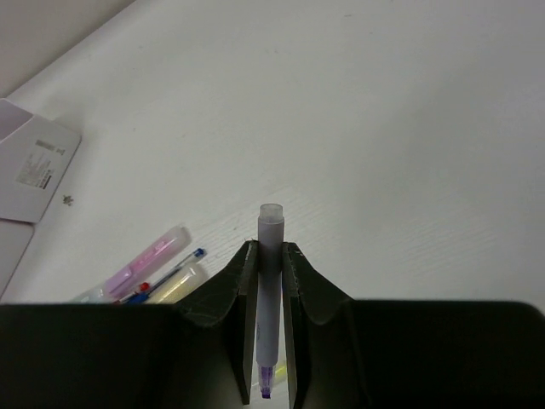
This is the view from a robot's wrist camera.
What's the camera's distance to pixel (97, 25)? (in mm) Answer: I'd estimate 531 millimeters.
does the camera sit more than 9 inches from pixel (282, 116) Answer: Yep.
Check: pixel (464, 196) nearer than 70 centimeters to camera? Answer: Yep.
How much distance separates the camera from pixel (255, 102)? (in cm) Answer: Around 38.5 centimeters.
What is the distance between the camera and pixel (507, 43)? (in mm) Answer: Looks like 299 millimeters.
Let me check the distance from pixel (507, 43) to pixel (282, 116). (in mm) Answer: Straight line: 218 millimeters.
